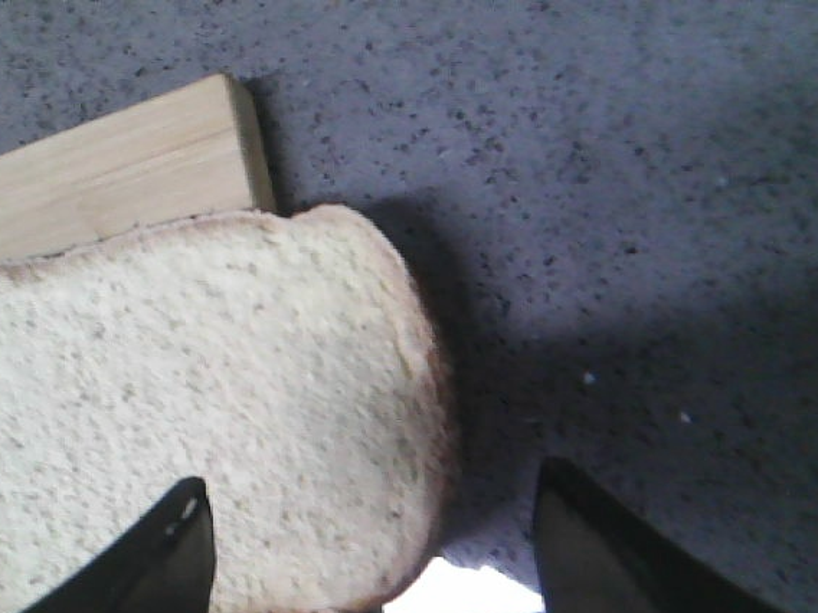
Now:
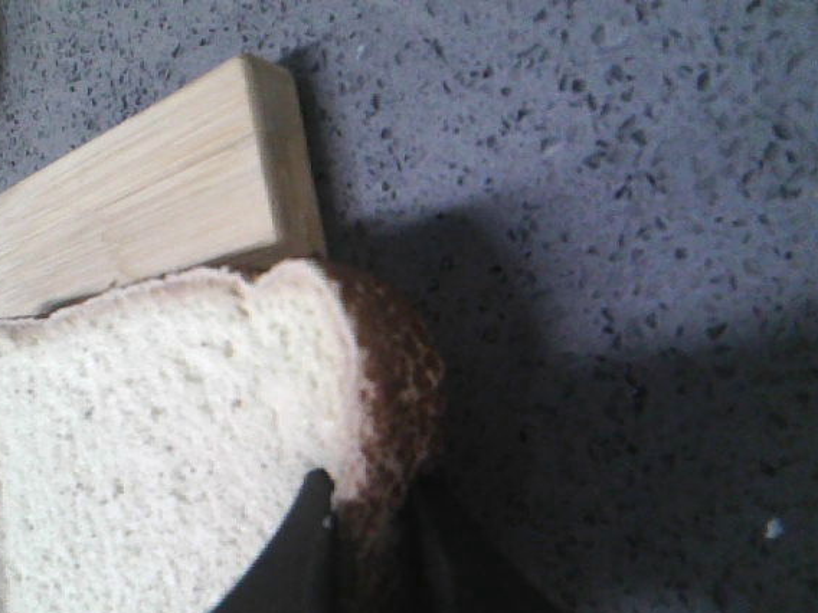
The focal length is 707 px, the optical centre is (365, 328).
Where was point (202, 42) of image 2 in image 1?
[165, 67]
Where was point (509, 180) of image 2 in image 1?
[416, 172]
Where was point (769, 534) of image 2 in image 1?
[584, 378]
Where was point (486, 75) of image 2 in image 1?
[399, 105]
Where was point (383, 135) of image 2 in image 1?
[324, 141]
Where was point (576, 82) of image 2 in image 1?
[459, 113]
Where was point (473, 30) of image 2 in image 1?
[389, 76]
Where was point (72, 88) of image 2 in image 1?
[25, 94]
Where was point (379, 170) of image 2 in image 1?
[320, 165]
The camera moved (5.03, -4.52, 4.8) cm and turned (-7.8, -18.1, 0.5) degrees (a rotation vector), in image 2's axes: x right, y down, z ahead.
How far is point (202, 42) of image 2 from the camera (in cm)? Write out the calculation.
In image 1: (165, 67)
Lens distortion: small
Without the rotation = (165, 67) rotated by (7.8, 18.1, -0.5) degrees = (386, -36)
Shift in x = 386 - 202 = 184 px
Pixels from centre = 386 - 365 = 21 px
Depth = (focal length · move right - pixels from centre · move ahead) / shift = (707 · 5.03 - 21 · 4.8) / 184 = (3556.21 - 100.8) / 184 = 3455.41 / 184 = 18.8 cm
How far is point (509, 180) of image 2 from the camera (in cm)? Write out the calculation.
In image 1: (416, 172)
Lens distortion: small
Without the rotation = (416, 172) rotated by (7.8, 18.1, -0.5) degrees = (660, 48)
Shift in x = 660 - 509 = 151 px
Pixels from centre = 660 - 365 = 295 px
Depth = (focal length · move right - pixels from centre · move ahead) / shift = (707 · 5.03 - 295 · 4.8) / 151 = (3556.21 - 1416) / 151 = 2140.21 / 151 = 14.2 cm
